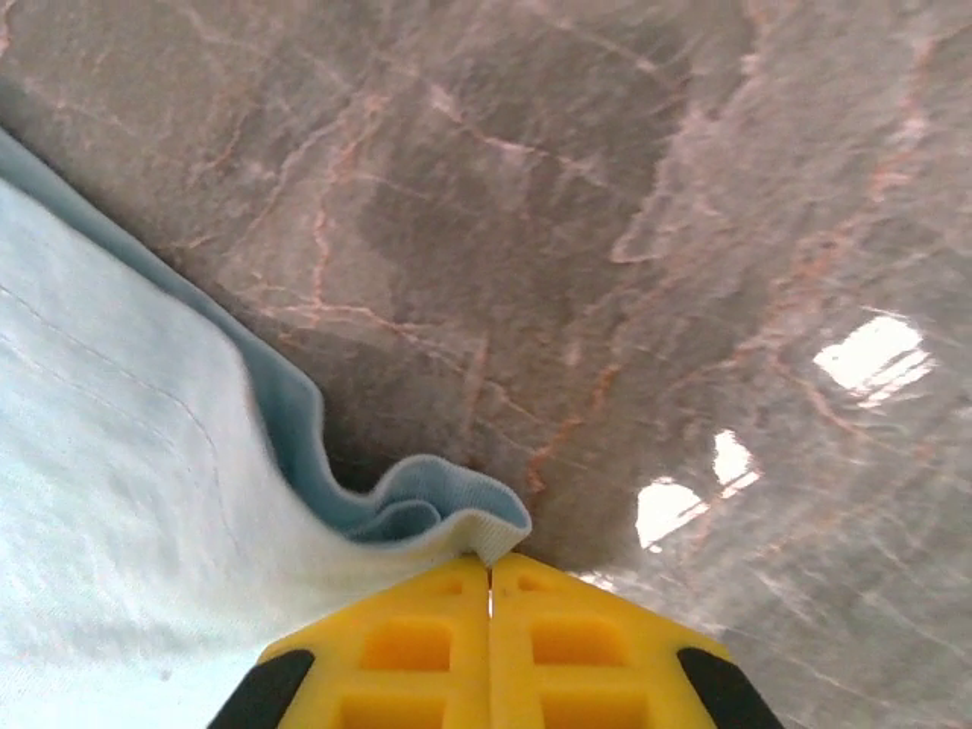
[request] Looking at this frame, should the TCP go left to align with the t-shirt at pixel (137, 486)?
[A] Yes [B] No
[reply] A
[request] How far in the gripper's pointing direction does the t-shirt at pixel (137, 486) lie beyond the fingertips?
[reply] 9 mm.
